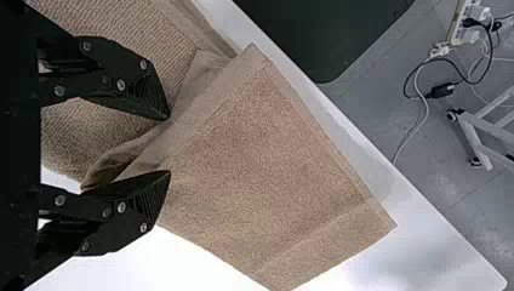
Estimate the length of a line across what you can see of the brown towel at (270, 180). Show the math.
Physical size ~ 16.9 cm
Edge pixels: (197, 244), (324, 134)
Size in the image = sqrt((324 - 197)**2 + (244 - 134)**2) = 168 px
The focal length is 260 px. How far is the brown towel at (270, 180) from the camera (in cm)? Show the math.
Depth = focal length * physical size / size in the image = 260 * 16.9 / 168 = 26.2 cm
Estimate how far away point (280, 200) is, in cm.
26.5
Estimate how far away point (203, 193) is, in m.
0.24
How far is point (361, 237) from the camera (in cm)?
29.9
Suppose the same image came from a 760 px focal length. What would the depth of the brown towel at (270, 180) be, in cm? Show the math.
Depth = focal length * physical size / size in the image = 760 * 16.9 / 168 = 76.5 cm
